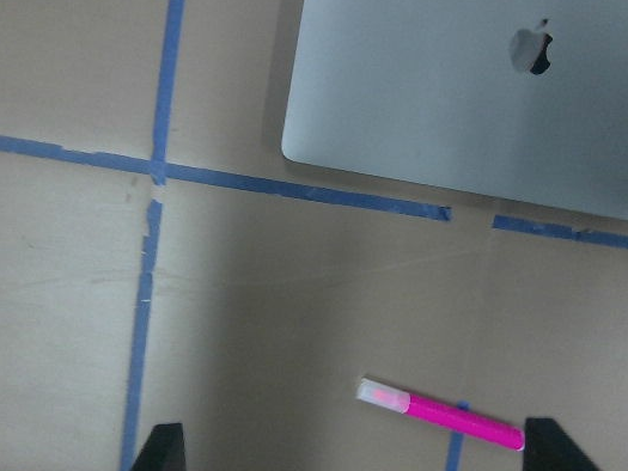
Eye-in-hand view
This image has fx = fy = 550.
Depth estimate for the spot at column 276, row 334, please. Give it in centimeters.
That's 39.8 cm.
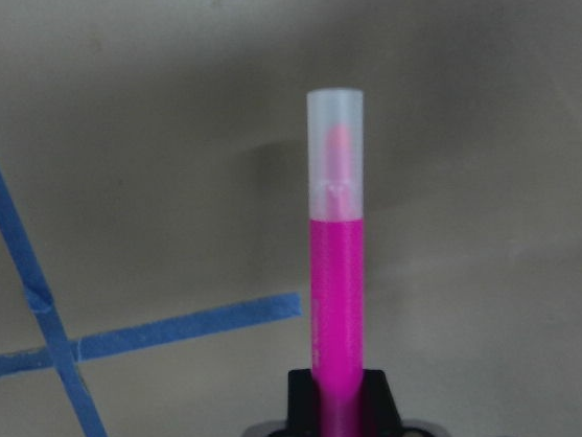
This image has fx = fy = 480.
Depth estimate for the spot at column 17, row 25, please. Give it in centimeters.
That's 17.3 cm.
